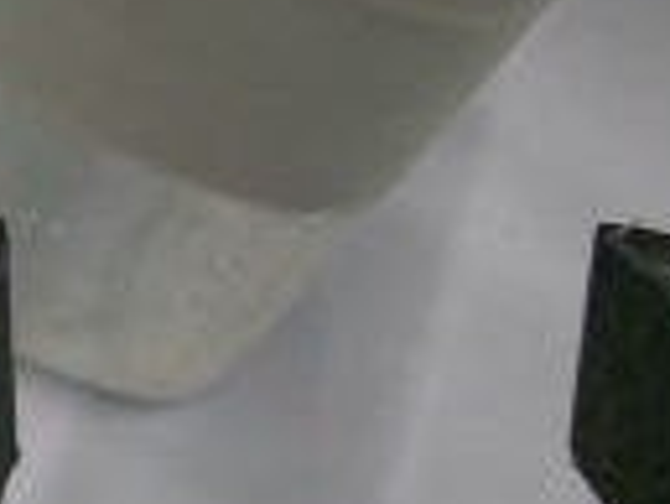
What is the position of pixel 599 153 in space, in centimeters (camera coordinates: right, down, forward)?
(5.8, -2.2, 26.3)

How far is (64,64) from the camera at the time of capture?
0.118 metres

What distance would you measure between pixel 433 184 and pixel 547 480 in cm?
6.4

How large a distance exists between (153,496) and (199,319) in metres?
0.033

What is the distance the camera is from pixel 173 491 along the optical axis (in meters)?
0.182

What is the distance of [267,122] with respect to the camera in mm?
122

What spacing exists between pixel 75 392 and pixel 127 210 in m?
0.053

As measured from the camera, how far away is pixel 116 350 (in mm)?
174

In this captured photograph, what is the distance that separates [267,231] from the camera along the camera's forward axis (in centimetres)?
14.8

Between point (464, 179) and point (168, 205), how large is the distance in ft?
0.371

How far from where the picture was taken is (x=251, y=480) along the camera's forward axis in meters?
0.189

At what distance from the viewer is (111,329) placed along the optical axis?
6.70 inches

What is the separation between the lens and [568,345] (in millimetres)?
232

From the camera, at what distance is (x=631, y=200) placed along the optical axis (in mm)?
260

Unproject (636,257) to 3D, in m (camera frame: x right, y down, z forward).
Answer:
(0.025, 0.001, 0.100)

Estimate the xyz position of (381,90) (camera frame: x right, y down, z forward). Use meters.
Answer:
(0.004, -0.017, 0.122)

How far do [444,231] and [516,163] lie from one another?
0.029 m
